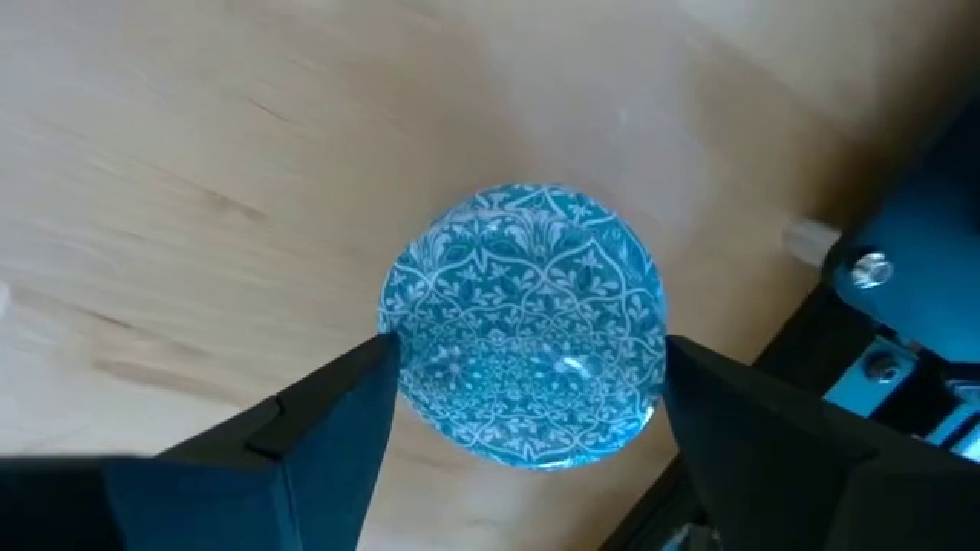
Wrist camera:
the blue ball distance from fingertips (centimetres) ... 1.6
